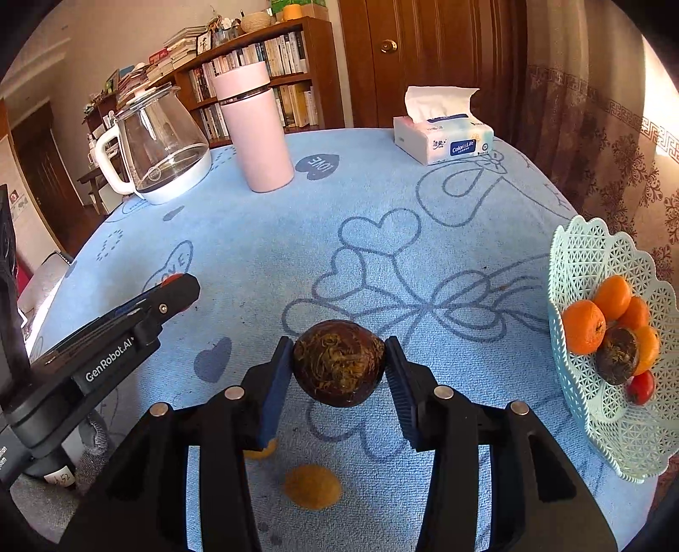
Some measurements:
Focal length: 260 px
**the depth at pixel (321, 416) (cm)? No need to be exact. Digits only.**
14

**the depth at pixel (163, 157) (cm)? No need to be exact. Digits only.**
31

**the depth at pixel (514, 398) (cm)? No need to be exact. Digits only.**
12

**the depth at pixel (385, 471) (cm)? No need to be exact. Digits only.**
11

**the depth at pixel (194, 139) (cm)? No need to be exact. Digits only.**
33

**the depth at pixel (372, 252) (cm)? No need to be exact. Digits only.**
21

